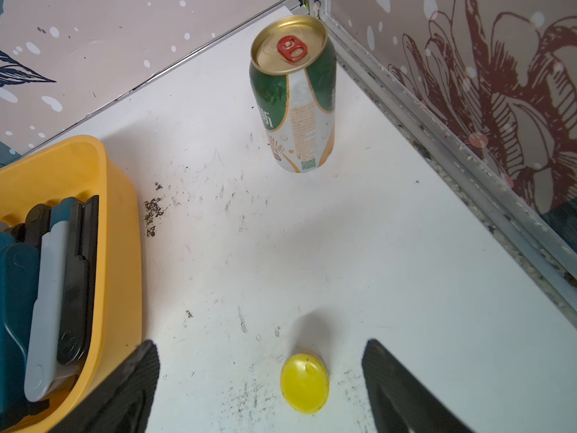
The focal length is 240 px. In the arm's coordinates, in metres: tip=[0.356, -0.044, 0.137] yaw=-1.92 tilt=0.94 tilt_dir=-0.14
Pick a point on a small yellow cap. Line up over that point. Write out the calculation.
Small yellow cap: at (305, 382)
Where the gripper would land: (300, 345)
Error right in the picture ≈ 0.006 m
Error up in the picture ≈ -0.019 m
Picture right, in the arm's axes = (cos(yaw), sin(yaw)) = (cos(-1.92), sin(-1.92)) = (-0.342, -0.940)
Picture up, in the arm's axes = (-sin(yaw), cos(yaw)) = (0.940, -0.342)
Move = error right × picture right + error up × picture up = 0.006 × (-0.342, -0.940) + (-0.019) × (0.940, -0.342) = (-0.020, 0.001) m
New position = tip + move = (0.356, -0.044) + (-0.020, 0.001) = (0.336, -0.043) m
Length of the move = √((-0.020)² + 0.001²) = 0.02002 m
Lined up already (within 0.02 m)? 0.02002 ≥ 0.02, so no
